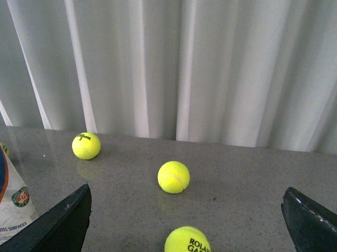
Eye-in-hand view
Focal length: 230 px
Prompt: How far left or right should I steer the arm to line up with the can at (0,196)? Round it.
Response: 19cm to the left

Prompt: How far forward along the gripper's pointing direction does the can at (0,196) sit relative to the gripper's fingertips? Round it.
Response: 11cm

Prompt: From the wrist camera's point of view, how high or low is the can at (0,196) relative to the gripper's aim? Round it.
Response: 11cm down

